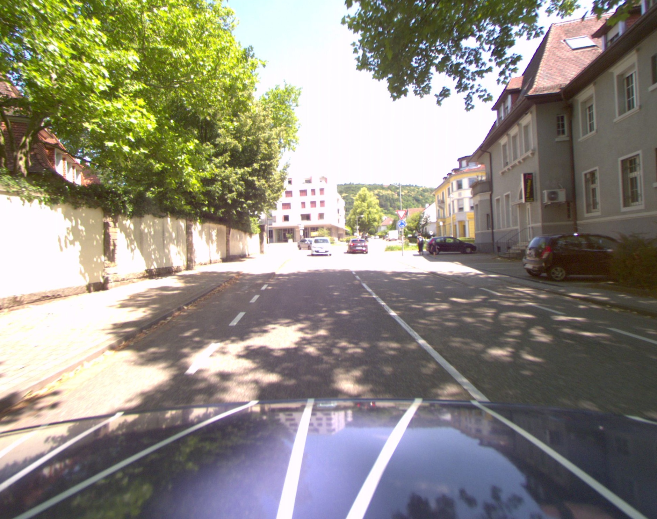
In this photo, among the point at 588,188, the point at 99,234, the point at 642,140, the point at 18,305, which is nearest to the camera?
the point at 18,305

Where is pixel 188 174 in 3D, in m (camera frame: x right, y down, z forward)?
(-5.24, -3.16, 11.33)

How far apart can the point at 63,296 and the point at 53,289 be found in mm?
334

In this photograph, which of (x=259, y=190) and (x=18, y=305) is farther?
(x=259, y=190)

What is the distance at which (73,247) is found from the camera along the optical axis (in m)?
7.96

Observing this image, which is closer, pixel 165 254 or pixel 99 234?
pixel 99 234

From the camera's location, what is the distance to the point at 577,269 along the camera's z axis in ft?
34.3

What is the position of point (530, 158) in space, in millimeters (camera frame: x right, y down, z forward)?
(11012, -5586, 17846)

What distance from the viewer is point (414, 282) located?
1181 cm

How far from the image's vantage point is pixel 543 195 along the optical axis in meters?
17.0

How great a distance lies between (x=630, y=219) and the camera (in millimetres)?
13012

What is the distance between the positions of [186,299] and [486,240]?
77.7 ft

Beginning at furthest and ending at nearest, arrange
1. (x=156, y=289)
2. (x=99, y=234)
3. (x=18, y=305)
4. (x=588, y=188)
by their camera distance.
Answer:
(x=588, y=188) > (x=156, y=289) > (x=99, y=234) > (x=18, y=305)

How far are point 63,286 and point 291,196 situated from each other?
68924 millimetres

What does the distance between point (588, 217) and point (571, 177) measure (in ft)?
7.75

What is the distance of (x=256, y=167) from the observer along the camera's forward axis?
58.0ft

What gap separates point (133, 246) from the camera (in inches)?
413

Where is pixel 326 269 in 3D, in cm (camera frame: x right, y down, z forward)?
(-17, 50, 1658)

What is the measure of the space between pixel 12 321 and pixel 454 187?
2136 inches

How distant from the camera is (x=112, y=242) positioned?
30.6ft

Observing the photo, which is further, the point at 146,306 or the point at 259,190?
the point at 259,190

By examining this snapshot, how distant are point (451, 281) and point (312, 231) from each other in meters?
63.5

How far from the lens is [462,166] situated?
5147cm
